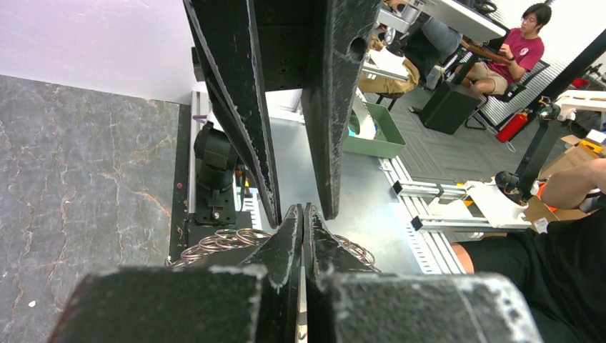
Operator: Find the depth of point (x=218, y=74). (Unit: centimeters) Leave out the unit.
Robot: 11.3
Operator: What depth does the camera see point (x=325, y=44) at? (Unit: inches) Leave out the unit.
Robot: 4.6
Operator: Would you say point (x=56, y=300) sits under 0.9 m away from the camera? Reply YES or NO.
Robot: YES
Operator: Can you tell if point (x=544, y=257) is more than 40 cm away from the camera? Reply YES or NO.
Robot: YES
